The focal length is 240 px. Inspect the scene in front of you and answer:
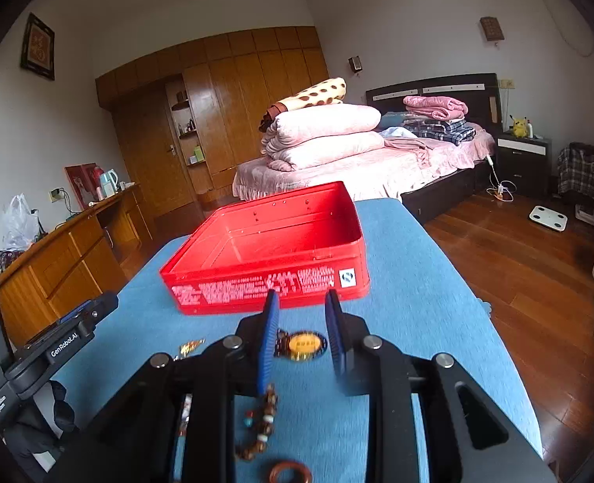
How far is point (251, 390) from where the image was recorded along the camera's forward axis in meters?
0.061

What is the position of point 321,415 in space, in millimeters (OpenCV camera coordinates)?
(17, 128, 143)

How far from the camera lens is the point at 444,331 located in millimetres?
175

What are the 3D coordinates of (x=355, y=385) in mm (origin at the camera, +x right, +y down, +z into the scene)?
(18, 44, 62)

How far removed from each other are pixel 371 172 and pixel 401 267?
896 mm

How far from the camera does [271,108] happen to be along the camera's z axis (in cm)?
110.6

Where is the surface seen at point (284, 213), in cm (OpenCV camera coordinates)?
(-2.4, -5.3, 45.4)

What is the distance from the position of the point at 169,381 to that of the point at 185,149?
12.528ft

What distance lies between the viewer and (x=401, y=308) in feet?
0.716

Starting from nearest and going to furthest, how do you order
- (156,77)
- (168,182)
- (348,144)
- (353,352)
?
(353,352), (348,144), (156,77), (168,182)

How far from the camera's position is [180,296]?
0.895ft

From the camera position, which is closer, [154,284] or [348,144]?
[154,284]

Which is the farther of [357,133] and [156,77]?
[156,77]

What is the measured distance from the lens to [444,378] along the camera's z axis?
0.054m

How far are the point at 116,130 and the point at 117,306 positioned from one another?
4.238m

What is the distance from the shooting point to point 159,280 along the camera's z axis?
15.74 inches

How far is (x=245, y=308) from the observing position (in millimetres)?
269

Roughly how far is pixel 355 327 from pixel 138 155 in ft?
13.877

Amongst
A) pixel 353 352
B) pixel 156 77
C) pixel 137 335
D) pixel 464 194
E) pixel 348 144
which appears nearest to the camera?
pixel 353 352

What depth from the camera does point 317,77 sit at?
130.43 inches

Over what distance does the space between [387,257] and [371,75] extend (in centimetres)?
337.0

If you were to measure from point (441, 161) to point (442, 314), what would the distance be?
1412mm

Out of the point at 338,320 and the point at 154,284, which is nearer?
the point at 338,320
